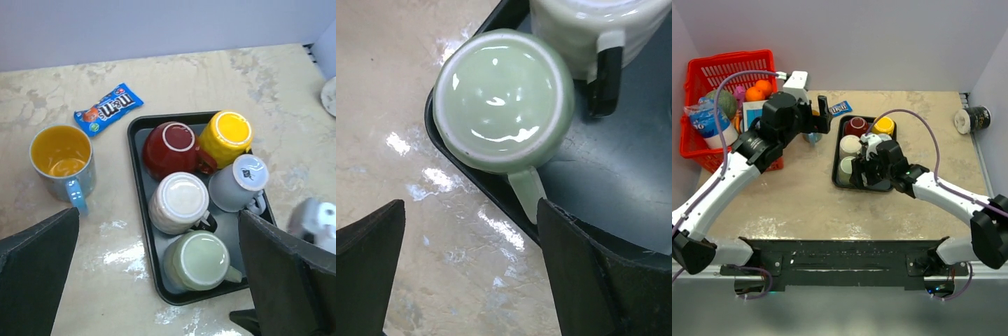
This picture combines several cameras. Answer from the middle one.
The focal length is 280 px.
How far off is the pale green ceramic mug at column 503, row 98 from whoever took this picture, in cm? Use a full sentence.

The estimated depth of the pale green ceramic mug at column 503, row 98 from the camera is 14.9 centimetres.

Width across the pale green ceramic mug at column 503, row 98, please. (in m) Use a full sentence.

A grasp on the pale green ceramic mug at column 503, row 98 requires a jaw opening of about 0.077 metres.

